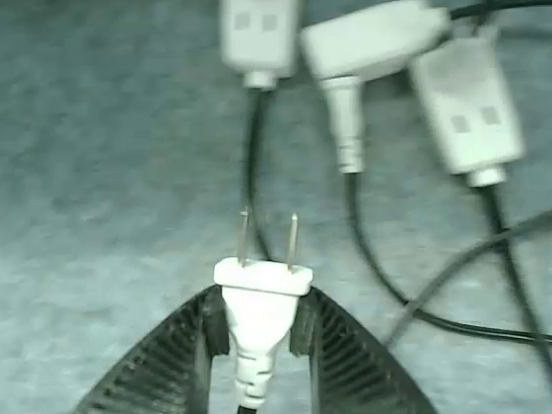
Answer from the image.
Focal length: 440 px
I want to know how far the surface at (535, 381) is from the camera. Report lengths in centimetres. 18.8 cm
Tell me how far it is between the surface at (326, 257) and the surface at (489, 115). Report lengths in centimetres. 8.9 cm
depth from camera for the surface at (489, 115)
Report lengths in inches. 6.8 in
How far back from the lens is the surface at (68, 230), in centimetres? 22.3 cm
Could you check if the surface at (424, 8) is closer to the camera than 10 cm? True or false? false
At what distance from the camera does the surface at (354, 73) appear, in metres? 0.176 m
